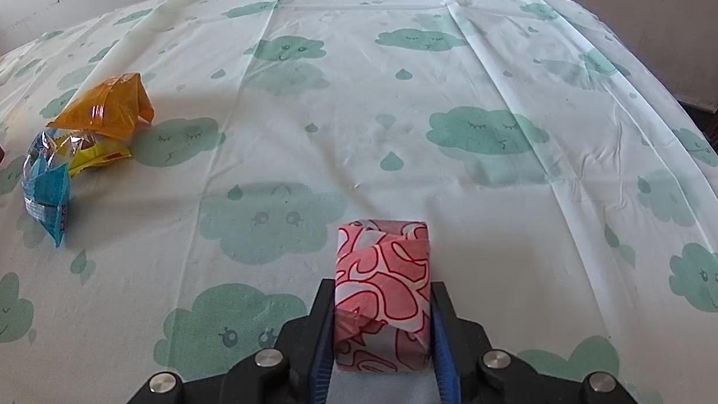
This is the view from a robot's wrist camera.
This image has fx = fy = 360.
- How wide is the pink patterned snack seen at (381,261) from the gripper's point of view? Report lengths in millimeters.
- 29 millimetres.
